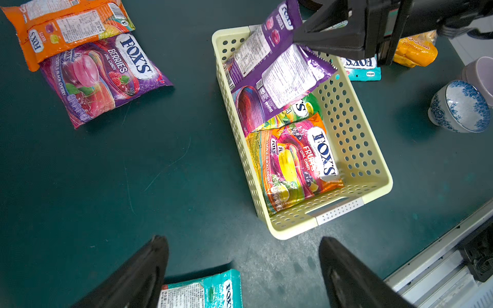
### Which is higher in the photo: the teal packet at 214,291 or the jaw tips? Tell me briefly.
In the photo, the jaw tips appear higher than the teal packet at 214,291.

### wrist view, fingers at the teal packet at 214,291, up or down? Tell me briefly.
Looks like down.

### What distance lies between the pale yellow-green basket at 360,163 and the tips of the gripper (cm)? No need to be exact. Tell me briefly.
Approximately 29 cm.

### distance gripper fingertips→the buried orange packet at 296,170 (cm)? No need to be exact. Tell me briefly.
My estimate: 22 cm.

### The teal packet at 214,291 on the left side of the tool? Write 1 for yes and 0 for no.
1

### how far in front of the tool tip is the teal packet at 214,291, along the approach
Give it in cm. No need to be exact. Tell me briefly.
7 cm along the approach axis.

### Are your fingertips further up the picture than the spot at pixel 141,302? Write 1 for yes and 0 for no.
1.

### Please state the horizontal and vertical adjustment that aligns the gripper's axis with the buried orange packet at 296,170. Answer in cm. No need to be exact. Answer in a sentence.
Go 9 cm right and 8 cm down.

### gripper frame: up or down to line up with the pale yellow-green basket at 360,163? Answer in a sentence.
It's down in the gripper's frame.

